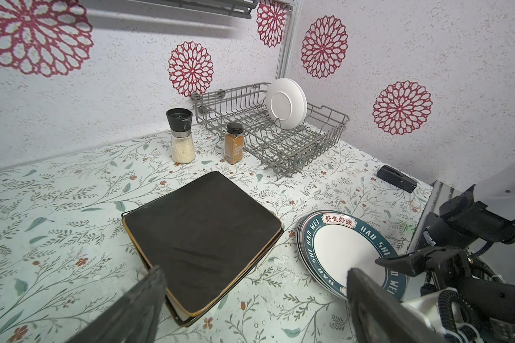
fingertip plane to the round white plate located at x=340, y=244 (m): 0.223
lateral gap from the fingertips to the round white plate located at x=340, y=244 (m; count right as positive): 0.172
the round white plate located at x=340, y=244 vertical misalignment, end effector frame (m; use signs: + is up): -0.217
